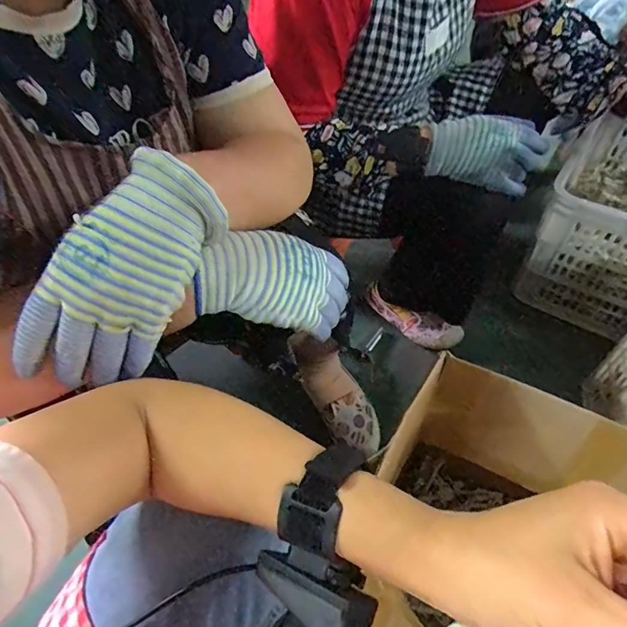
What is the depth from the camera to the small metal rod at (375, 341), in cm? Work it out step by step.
Edges: (383, 328), (366, 351)
Actual size across the line of sight ≈ 6.2 cm
Apparent size = sqrt((383 - 366)^2 + (351 - 328)^2) = 29 px
Focal length ≈ 440 px
Distance from the camera = focal length * actual size / apparent size = 440 * 6.2 / 29 = 94.1 cm
